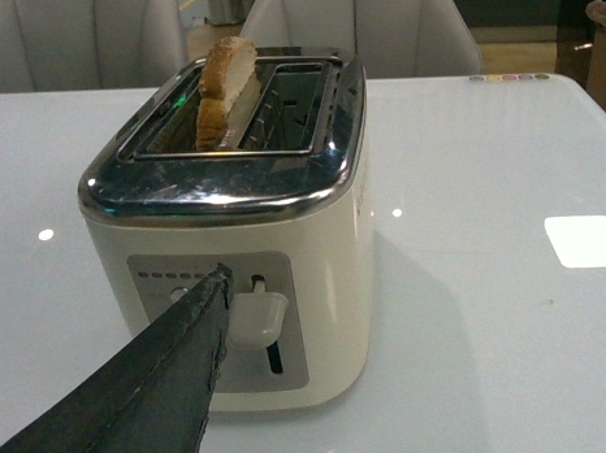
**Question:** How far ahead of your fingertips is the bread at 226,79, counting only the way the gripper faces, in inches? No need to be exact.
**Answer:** 9 in

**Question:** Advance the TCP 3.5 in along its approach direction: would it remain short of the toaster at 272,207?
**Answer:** yes

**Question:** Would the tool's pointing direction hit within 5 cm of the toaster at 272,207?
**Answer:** no

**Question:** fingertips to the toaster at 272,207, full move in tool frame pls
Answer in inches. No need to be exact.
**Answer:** left by 2 in; down by 3 in; forward by 5 in

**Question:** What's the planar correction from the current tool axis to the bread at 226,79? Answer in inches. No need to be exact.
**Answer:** left by 4 in; down by 2 in

